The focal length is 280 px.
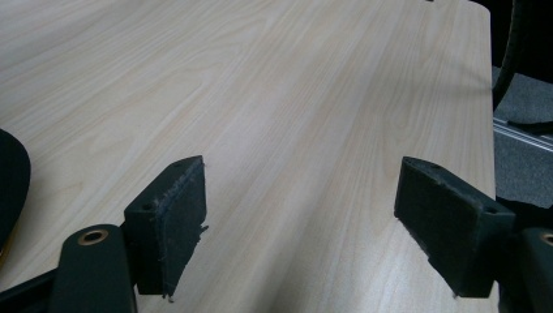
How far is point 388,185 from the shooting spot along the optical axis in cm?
18.7

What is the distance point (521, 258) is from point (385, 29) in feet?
1.036

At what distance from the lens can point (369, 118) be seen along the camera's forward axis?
0.744ft

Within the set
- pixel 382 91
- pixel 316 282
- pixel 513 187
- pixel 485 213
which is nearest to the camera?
pixel 485 213

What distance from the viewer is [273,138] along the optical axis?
204mm

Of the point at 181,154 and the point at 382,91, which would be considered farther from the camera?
the point at 382,91

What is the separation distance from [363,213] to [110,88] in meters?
0.209

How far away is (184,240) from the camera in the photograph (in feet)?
0.267

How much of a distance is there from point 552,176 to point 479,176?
1401 millimetres

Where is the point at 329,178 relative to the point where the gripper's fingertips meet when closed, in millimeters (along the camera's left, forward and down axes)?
(-25, 73, 7)

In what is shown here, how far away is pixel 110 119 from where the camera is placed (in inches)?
7.91

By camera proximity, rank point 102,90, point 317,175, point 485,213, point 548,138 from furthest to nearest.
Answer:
point 548,138
point 102,90
point 317,175
point 485,213

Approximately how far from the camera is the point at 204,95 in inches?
8.86

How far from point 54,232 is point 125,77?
0.435 ft

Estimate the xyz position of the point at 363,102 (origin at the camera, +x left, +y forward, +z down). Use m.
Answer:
(-0.073, 0.237, -0.046)

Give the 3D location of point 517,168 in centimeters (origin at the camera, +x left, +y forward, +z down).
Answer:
(-100.9, 117.8, 5.1)

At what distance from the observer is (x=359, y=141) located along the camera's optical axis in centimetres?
21.0

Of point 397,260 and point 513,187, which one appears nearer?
point 397,260

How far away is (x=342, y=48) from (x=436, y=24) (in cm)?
14.6

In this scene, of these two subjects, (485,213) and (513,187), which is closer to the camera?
(485,213)

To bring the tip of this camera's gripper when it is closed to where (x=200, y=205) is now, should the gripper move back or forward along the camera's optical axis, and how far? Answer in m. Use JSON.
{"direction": "back", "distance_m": 0.018}

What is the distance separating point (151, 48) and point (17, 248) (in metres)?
0.185

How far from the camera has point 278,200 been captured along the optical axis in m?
0.174

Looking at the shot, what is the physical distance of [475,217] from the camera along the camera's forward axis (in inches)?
2.67

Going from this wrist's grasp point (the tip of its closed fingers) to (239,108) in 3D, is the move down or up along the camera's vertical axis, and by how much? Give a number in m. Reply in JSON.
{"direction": "up", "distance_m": 0.045}

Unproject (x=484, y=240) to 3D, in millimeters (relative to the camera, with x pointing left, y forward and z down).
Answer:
(-50, 68, 20)

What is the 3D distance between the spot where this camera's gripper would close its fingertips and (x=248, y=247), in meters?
0.063
